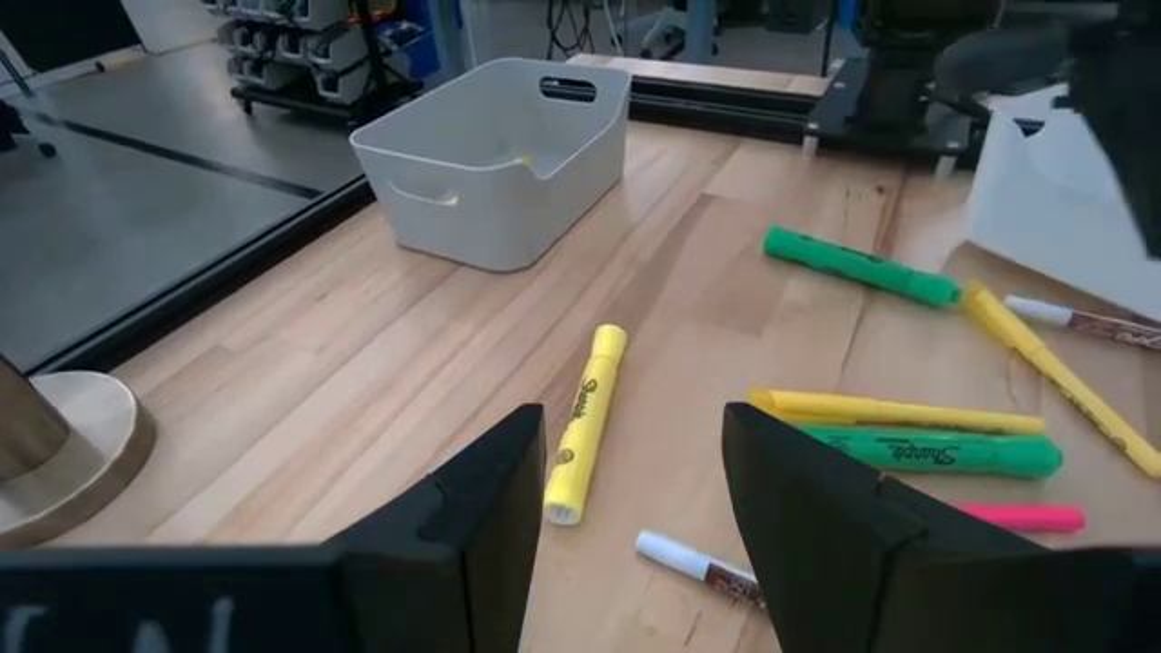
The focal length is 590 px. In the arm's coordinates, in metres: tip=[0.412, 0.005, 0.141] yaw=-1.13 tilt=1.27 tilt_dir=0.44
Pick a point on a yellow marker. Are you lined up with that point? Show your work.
Yellow marker: at (585, 421)
Spot straight below the gripper: below the image
Offset right in the image ~ -0.012 m
Offset up in the image ~ 0.122 m
Image right, in the arm's axes = (cos(yaw), sin(yaw)) = (cos(-1.13), sin(-1.13)) = (0.427, -0.904)
Image up, in the arm's axes = (-sin(yaw), cos(yaw)) = (0.904, 0.427)
Move = offset right * image right + offset up * image up = -0.012 * (0.427, -0.904) + 0.122 * (0.904, 0.427) = (0.105, 0.063) m
New position = tip + move = (0.412, 0.005) + (0.105, 0.063) = (0.517, 0.068) m
Length of the move = sqrt(0.105**2 + 0.063**2) = 0.122 m
Lined up (within 0.02 m)? 0.122 >= 0.02, so no
